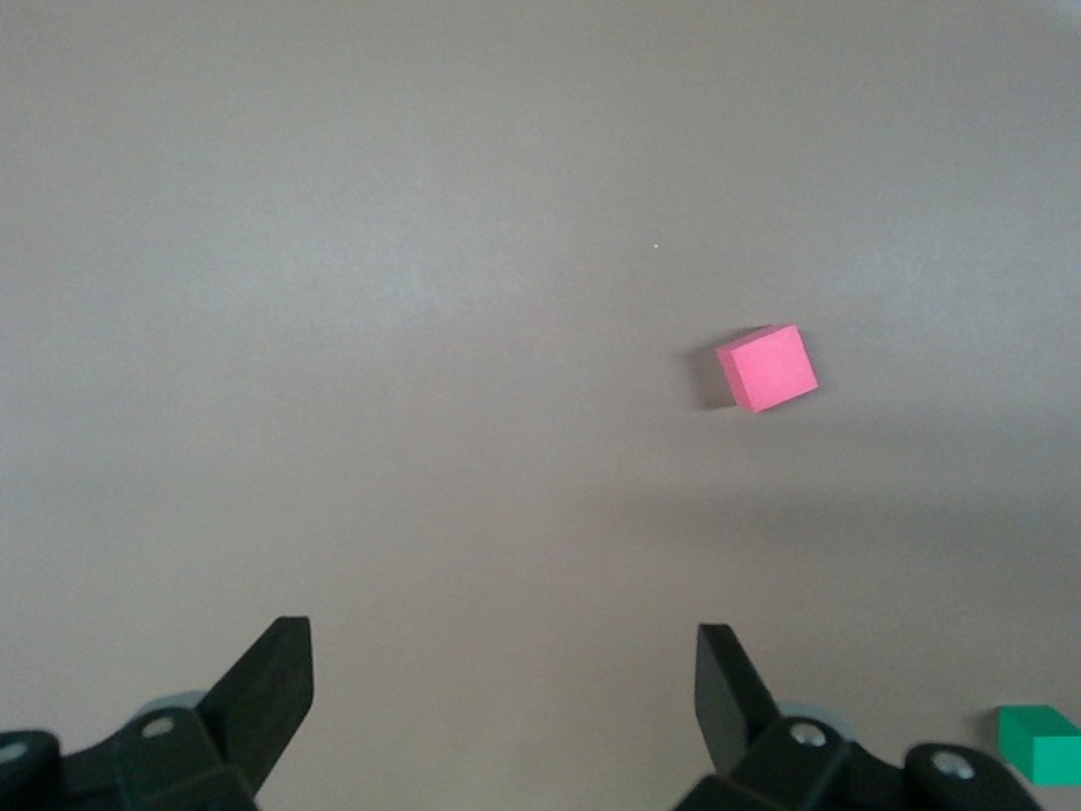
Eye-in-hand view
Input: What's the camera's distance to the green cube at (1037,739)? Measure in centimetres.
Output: 60.6 centimetres
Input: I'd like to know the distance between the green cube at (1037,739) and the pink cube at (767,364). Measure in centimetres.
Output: 43.8 centimetres
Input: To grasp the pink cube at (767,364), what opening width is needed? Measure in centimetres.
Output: 7.0 centimetres
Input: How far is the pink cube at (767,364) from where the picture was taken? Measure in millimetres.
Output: 567 millimetres
